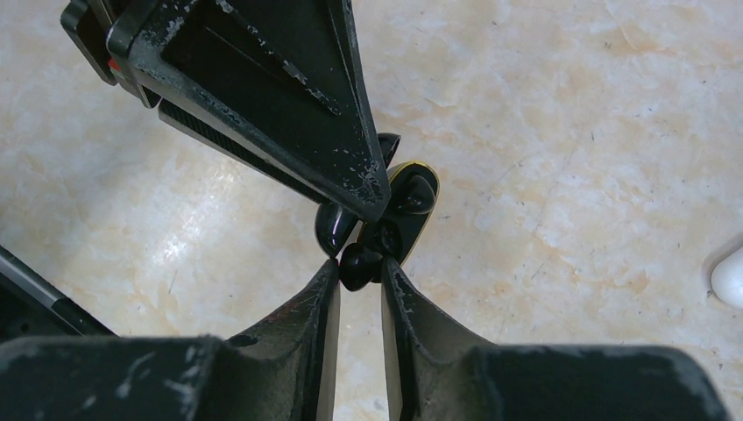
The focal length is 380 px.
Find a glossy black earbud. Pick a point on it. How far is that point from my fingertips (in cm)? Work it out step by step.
Where the fingertips would meet: pixel (361, 265), depth ≈ 14.9 cm
Glossy black earbud: pixel (359, 267), depth ≈ 13.9 cm
Forward = object depth - fingertip depth = 13.9 - 14.9 = -1.0 cm
Right of the fingertips ≈ 0.0 cm
Down from the fingertips ≈ 0.0 cm
Total distance = sqrt(forward^2 + right^2 + down^2) = sqrt((-1.0)^2 + 0.0^2 + 0.0^2) = 1.0 cm
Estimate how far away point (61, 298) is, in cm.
30.4
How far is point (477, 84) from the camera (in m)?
0.324
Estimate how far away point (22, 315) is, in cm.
29.5
